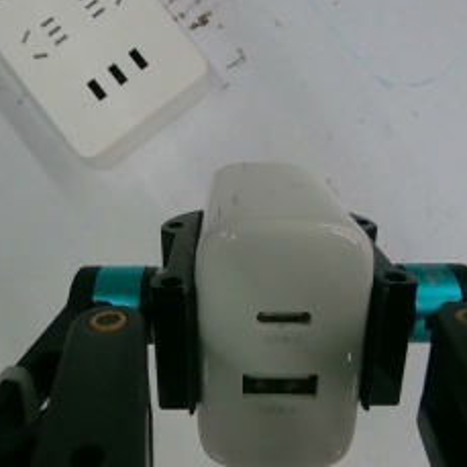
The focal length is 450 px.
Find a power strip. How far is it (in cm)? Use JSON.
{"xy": [92, 45], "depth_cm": 24.0}
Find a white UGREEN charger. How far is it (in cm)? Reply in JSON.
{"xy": [286, 253], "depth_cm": 7.3}
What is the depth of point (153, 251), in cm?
26.1
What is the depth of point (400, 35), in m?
0.274
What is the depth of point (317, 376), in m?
0.081
